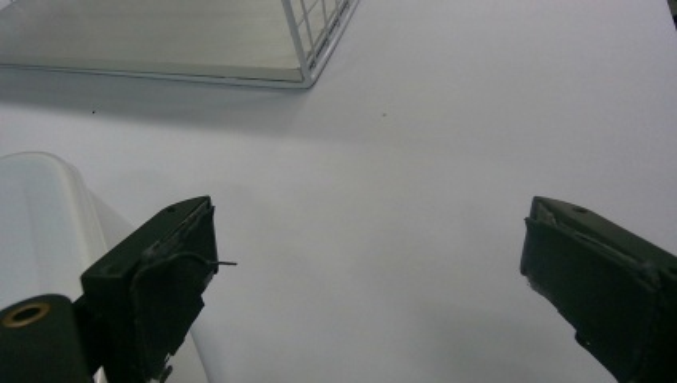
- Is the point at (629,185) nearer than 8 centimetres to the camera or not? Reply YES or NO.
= NO
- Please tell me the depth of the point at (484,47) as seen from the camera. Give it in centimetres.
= 21.3
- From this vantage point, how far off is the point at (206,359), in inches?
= 5.3
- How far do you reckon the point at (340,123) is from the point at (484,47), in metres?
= 0.104
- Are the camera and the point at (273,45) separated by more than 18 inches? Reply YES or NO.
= NO
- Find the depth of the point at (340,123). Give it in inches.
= 7.8
